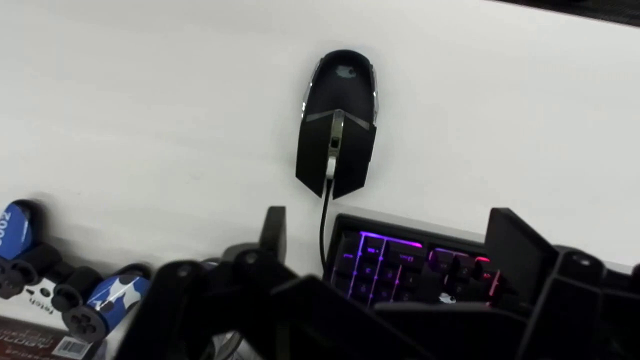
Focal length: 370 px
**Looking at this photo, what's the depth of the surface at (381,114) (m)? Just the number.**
0.319

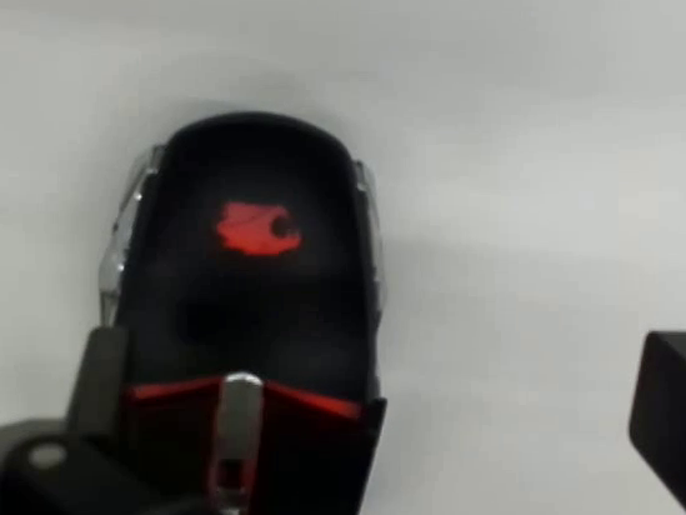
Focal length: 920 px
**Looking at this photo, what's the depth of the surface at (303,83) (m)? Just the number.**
0.194

